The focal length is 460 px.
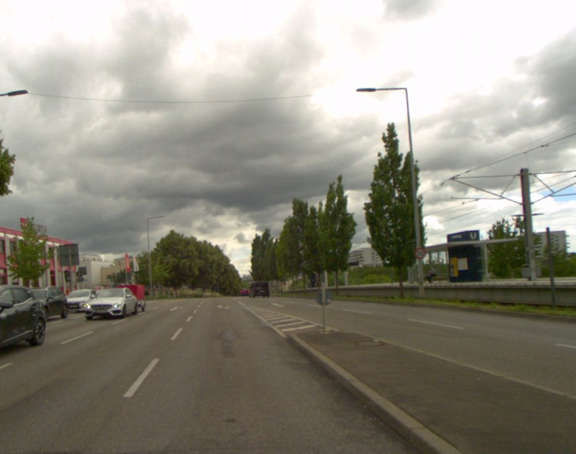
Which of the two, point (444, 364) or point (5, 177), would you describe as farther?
point (5, 177)

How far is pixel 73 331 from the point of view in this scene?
15.2 m

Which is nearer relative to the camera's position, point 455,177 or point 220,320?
point 220,320

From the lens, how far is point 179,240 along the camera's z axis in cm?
7458

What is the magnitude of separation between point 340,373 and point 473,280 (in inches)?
1127

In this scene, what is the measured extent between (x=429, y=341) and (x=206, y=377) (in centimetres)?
624

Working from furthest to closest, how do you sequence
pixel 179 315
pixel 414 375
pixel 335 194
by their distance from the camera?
1. pixel 335 194
2. pixel 179 315
3. pixel 414 375

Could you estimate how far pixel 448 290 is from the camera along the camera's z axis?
108 feet

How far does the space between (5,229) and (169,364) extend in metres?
41.6

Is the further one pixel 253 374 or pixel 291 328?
pixel 291 328

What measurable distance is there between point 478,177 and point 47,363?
25.5 metres

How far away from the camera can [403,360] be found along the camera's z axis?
27.2 ft

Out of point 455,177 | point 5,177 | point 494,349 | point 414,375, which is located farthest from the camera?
point 455,177

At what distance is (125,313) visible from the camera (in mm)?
19749

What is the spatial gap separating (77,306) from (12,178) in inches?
455

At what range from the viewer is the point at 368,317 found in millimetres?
18188

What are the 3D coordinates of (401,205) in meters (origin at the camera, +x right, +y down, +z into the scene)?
(6.02, -1.06, 27.14)

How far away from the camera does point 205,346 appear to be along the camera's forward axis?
36.2 feet

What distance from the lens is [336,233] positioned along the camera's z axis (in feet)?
123

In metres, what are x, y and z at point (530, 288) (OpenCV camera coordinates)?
(11.70, 3.19, 24.76)

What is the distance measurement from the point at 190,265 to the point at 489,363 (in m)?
66.5

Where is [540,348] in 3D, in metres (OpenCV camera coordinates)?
(5.17, 2.61, 10.34)

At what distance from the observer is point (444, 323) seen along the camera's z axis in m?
15.5
